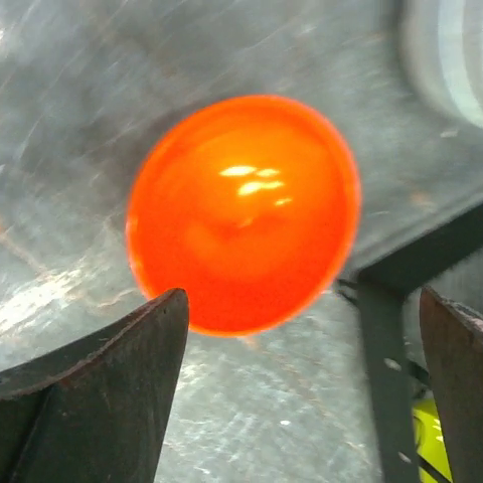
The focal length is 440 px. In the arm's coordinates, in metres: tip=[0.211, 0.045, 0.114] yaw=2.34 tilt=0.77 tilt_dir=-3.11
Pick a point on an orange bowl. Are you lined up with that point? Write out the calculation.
Orange bowl: pixel (243, 218)
Going straight down, the gripper lands at: (202, 229)
Gap right in the picture: about 0.023 m
Gap up in the picture: about 0.001 m
Picture right, in the arm's axes = (cos(yaw), sin(yaw)) = (cos(2.34), sin(2.34)) = (-0.696, 0.718)
Picture up, in the arm's axes = (-sin(yaw), cos(yaw)) = (-0.718, -0.696)
Move = gap right * picture right + gap up * picture up = 0.023 * (-0.696, 0.718) + 0.001 * (-0.718, -0.696) = (-0.017, 0.016) m
Target = tip + move = (0.211, 0.045) + (-0.017, 0.016) = (0.194, 0.061) m
Length of the move = sqrt((-0.017)^2 + 0.016^2) = 0.023 m
Lined up (within 0.02 m)? 0.023 >= 0.02, so no
